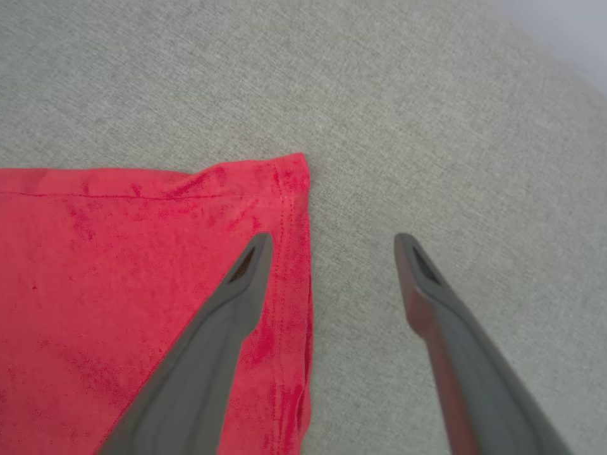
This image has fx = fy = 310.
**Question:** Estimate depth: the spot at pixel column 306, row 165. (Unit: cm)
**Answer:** 16.8 cm.

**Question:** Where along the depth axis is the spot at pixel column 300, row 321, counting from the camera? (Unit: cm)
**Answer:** 16.8 cm.

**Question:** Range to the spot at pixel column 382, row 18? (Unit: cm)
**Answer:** 18.3 cm.

